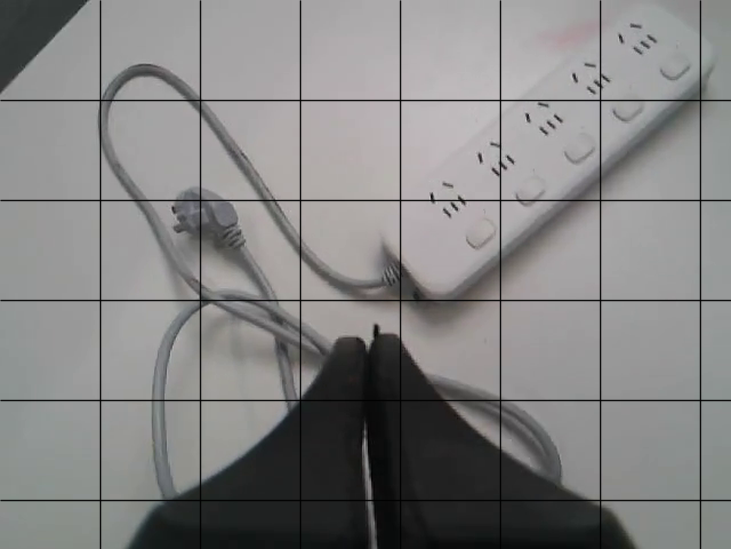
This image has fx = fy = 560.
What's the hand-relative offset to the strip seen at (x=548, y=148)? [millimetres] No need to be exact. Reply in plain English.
119 mm to the right, 4 mm up and 267 mm forward to get there.
